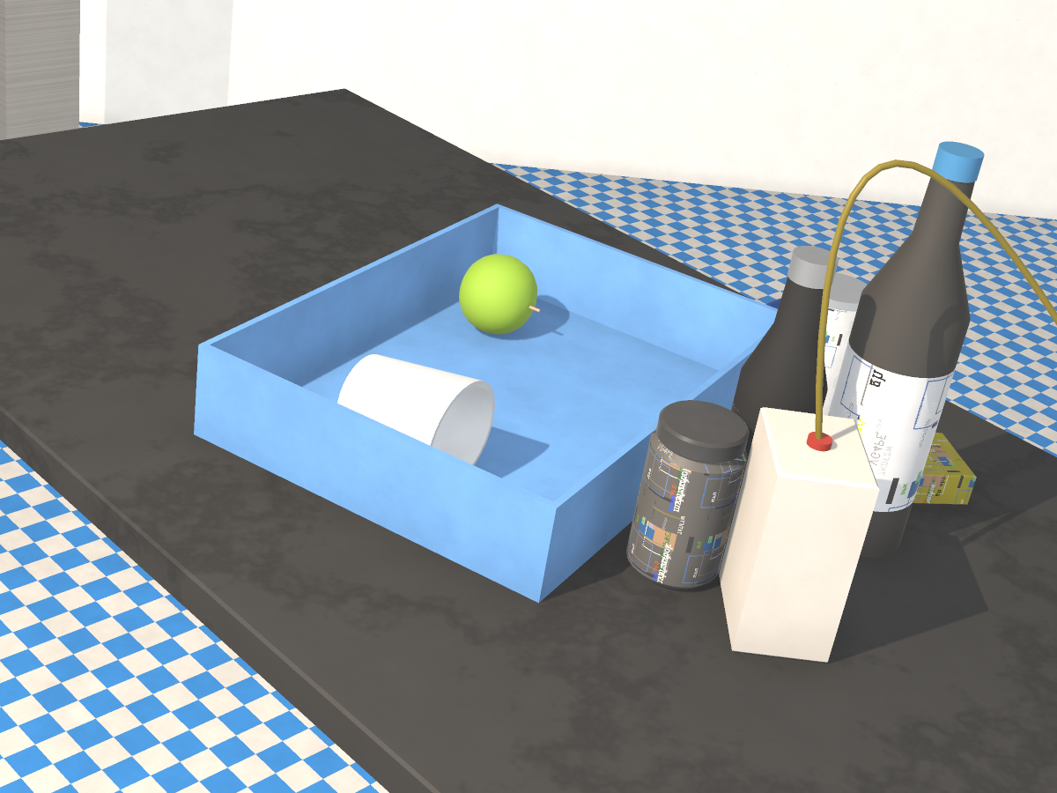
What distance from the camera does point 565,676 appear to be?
3.221 feet

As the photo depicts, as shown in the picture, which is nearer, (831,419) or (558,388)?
(831,419)

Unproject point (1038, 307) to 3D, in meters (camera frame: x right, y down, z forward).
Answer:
(1.181, -0.207, 3.664)

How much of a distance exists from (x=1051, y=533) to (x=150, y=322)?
2.427ft

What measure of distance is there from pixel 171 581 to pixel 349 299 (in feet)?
1.05

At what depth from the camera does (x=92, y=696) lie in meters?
2.05

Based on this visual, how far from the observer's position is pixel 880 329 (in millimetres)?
1075

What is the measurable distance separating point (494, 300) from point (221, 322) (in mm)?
229

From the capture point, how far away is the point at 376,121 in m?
1.80

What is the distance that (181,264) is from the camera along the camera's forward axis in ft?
4.61

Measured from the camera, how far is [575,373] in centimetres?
133.0

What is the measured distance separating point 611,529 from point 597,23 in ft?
9.42

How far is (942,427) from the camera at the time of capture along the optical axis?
134.8cm

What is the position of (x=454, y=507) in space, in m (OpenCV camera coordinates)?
(-0.049, 0.074, 1.053)

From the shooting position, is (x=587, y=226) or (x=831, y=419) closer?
(x=831, y=419)

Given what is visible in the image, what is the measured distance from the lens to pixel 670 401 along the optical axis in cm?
131.1
